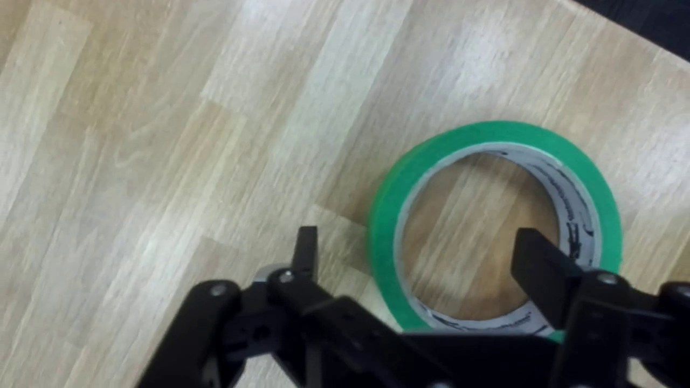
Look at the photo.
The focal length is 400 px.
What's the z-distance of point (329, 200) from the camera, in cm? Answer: around 18.0 centimeters
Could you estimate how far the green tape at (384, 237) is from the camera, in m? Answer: around 0.158 meters
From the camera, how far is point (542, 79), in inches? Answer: around 7.1 inches
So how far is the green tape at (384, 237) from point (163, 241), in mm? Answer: around 100 millimeters
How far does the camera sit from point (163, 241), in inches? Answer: around 7.0 inches
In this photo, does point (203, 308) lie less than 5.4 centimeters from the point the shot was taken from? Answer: nope
